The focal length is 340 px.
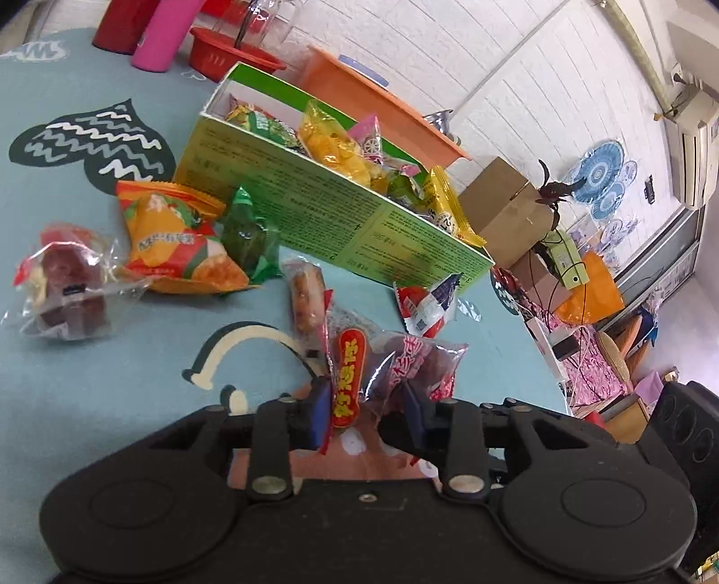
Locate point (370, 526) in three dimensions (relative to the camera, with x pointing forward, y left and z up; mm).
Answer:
(50, 0, -38)

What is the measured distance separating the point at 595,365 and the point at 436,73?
4.135ft

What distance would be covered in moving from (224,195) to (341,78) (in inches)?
11.68

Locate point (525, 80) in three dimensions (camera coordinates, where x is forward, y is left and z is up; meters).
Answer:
(0.619, -0.388, 0.563)

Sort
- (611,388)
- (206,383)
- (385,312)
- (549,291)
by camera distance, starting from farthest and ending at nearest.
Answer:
1. (611,388)
2. (549,291)
3. (385,312)
4. (206,383)

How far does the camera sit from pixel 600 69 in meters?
0.593

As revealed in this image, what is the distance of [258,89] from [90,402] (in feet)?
1.071

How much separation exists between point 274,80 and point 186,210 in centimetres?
22.7

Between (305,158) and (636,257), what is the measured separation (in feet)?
7.317

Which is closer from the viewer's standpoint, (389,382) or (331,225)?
(389,382)

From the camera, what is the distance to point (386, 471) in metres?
0.158

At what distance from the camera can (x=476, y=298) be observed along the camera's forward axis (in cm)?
40.1

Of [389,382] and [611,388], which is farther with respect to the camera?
[611,388]

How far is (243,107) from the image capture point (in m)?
0.260

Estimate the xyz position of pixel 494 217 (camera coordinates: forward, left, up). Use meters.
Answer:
(0.786, -0.321, 0.231)

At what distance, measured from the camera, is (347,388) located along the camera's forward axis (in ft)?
0.450

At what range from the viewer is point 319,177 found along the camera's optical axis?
18.3 centimetres

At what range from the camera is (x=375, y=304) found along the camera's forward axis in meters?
0.249

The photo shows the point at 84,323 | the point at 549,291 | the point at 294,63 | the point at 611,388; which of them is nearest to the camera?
the point at 84,323

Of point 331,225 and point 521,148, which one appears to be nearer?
point 331,225

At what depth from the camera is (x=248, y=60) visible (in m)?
0.340

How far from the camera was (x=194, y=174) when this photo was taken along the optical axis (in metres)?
0.160

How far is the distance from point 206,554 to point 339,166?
0.735ft
